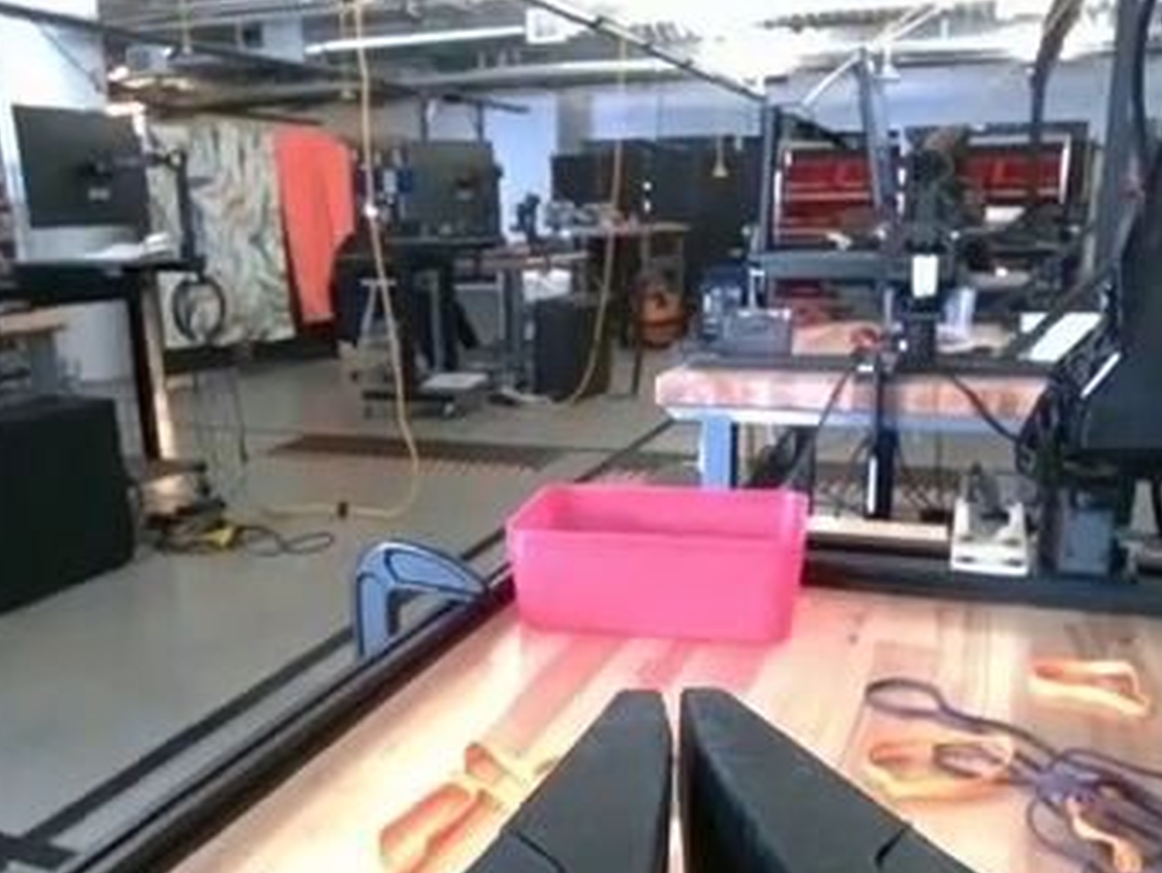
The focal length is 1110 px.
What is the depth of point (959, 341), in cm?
197.0
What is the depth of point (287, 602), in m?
3.41
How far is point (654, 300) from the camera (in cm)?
539.4
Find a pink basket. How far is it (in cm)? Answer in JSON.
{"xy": [647, 562], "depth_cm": 66.1}
